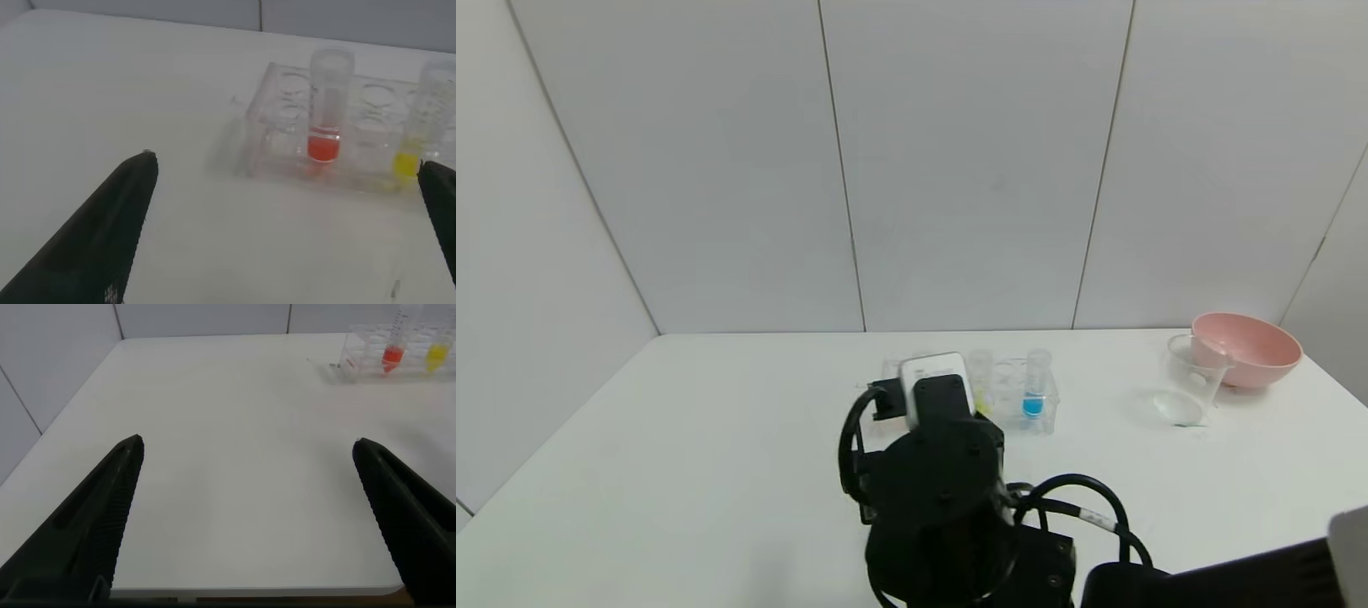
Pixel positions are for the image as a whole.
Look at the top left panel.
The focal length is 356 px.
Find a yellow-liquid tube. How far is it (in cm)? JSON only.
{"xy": [424, 126], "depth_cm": 25.6}
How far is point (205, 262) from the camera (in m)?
0.285
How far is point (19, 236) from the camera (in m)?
0.311
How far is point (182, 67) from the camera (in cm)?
45.1
